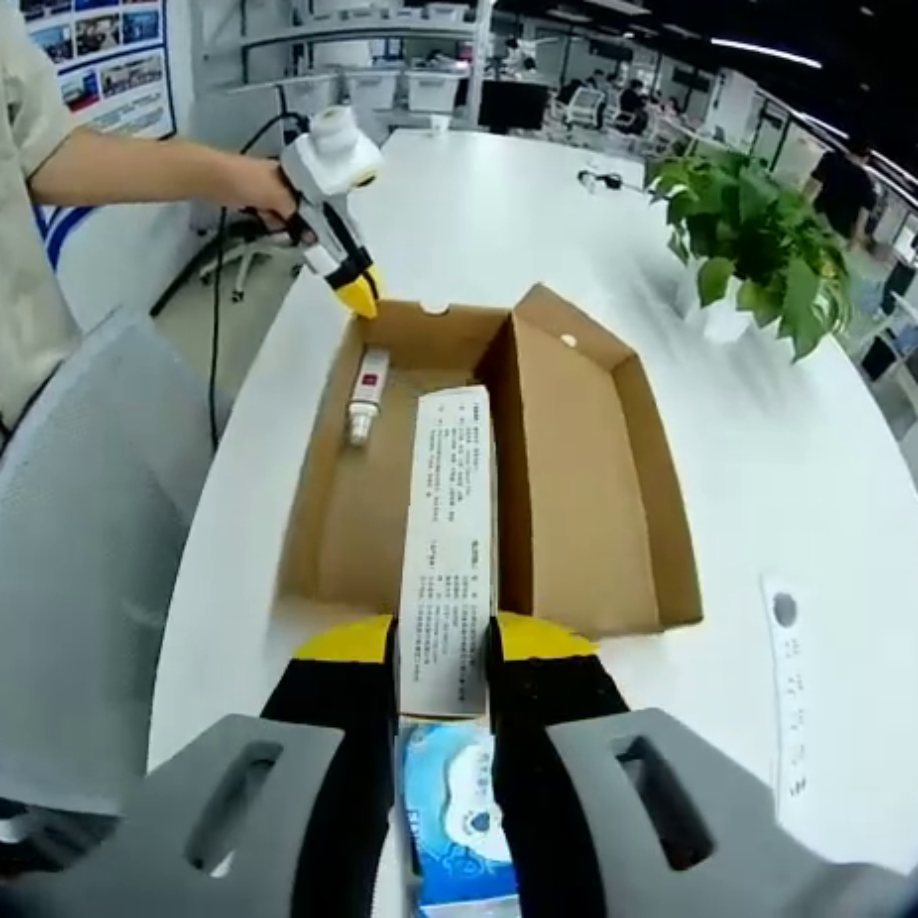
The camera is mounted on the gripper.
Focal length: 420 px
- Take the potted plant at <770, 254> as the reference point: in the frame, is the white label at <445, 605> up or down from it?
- Down.
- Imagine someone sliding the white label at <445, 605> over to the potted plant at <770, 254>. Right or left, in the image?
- Right.
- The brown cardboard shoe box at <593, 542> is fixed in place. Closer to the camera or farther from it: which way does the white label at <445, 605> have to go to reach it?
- Farther.
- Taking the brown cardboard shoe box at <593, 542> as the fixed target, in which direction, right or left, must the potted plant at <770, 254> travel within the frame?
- Left.
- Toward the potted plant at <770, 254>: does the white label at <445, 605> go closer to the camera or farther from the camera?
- Farther.
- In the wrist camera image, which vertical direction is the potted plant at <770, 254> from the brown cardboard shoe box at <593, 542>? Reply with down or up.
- Up.
